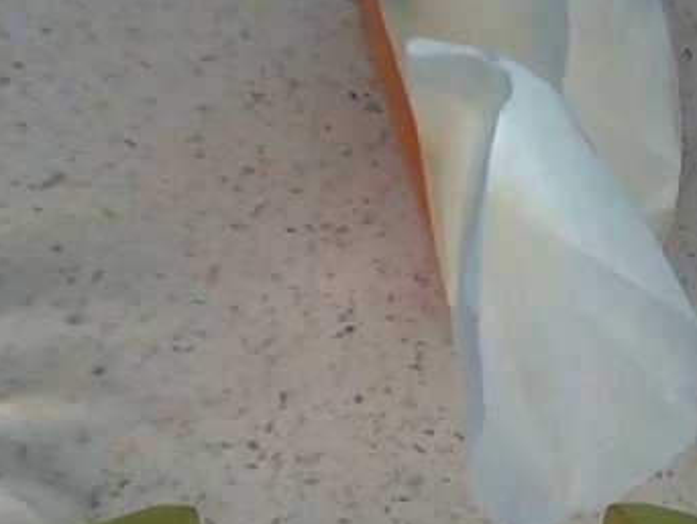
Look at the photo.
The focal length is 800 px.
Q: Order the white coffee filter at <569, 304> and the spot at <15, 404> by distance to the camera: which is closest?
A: Going with the white coffee filter at <569, 304>.
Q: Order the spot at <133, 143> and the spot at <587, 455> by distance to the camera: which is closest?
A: Going with the spot at <587, 455>.
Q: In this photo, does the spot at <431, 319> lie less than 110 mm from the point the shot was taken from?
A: no
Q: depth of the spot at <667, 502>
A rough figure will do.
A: That's 222 mm.
